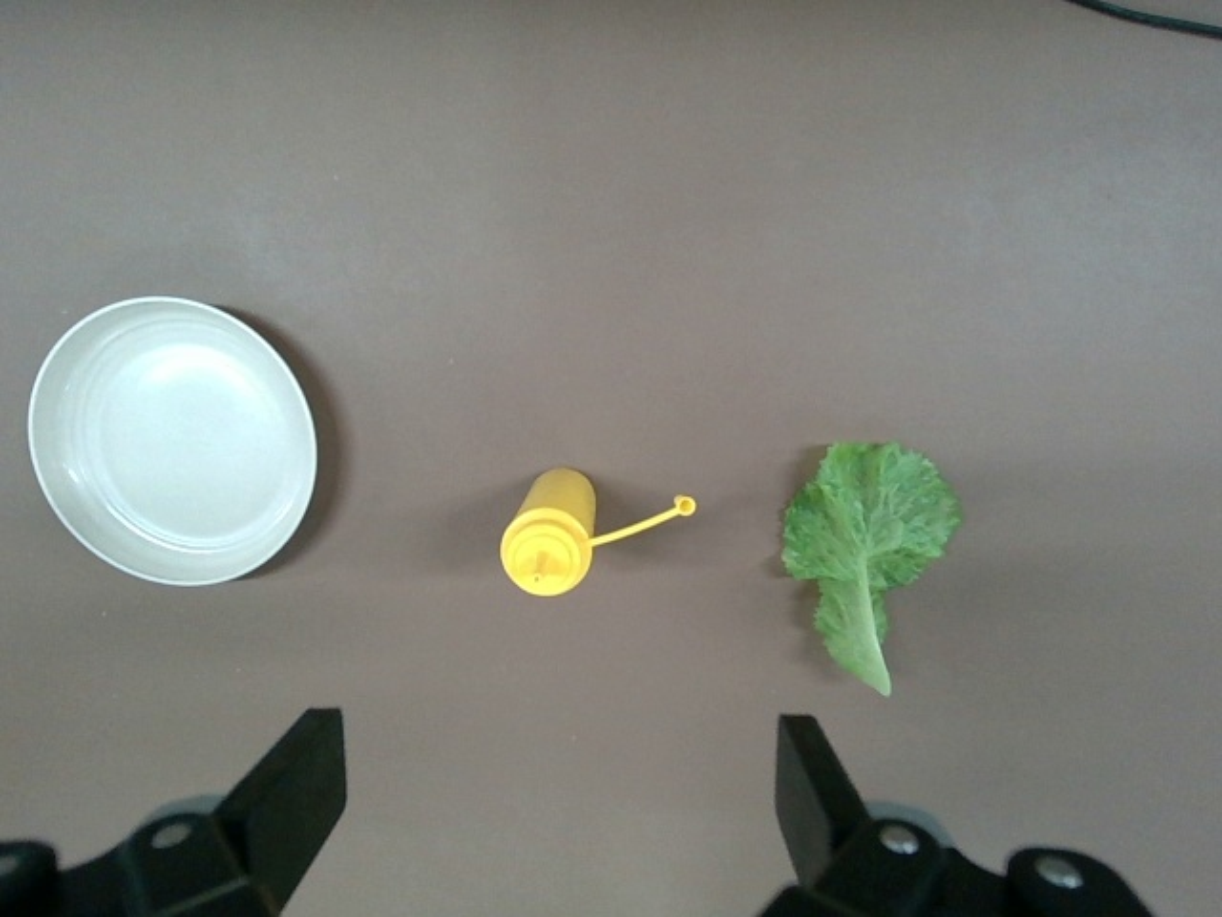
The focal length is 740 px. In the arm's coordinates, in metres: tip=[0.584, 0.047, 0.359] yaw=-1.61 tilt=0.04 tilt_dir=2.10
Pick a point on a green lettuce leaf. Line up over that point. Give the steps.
Green lettuce leaf: pixel (867, 524)
Where the gripper would land: (612, 477)
Error right in the image ≈ 0.173 m
Error up in the image ≈ -0.031 m
Image right, in the arm's axes = (cos(yaw), sin(yaw)) = (cos(-1.61), sin(-1.61)) = (-0.039, -0.999)
Image up, in the arm's axes = (-sin(yaw), cos(yaw)) = (0.999, -0.039)
Move = error right · image right + error up · image up = 0.173 · (-0.039, -0.999) + (-0.031) · (0.999, -0.039) = (-0.038, -0.172) m
Target = tip + move = (0.584, 0.047) + (-0.038, -0.172) = (0.546, -0.125) m
Length of the move = √((-0.038)² + (-0.172)²) = 0.176 m
Lined up before the move (within 0.02 m)? 0.176 ≥ 0.02, so no
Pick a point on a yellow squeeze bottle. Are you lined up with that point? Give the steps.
Yellow squeeze bottle: pixel (548, 543)
Where the gripper would land: (612, 477)
Error right in the image ≈ -0.028 m
Error up in the image ≈ -0.010 m
Image right, in the arm's axes = (cos(yaw), sin(yaw)) = (cos(-1.61), sin(-1.61)) = (-0.039, -0.999)
Image up, in the arm's axes = (-sin(yaw), cos(yaw)) = (0.999, -0.039)
Move = error right · image right + error up · image up = -0.028 · (-0.039, -0.999) + (-0.010) · (0.999, -0.039) = (-0.009, 0.028) m
Target = tip + move = (0.584, 0.047) + (-0.009, 0.028) = (0.575, 0.075) m
Length of the move = √((-0.009)² + 0.028²) = 0.029 m
Lined up (within 0.02 m)? 0.029 ≥ 0.02, so no
